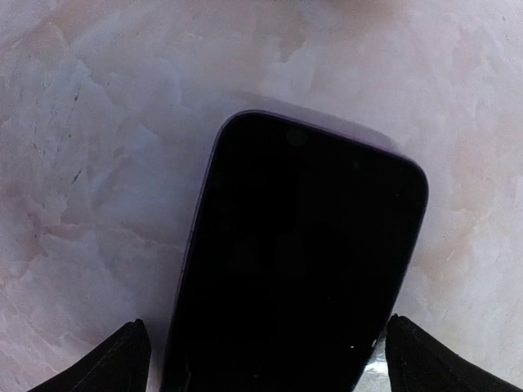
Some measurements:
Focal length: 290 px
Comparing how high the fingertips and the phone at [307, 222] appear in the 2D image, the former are lower.
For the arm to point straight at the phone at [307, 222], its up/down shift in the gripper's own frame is 0.041 meters up.
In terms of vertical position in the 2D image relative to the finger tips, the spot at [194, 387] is further down.
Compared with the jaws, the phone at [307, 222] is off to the right.
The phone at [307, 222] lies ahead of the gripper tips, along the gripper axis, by 0.014 meters.
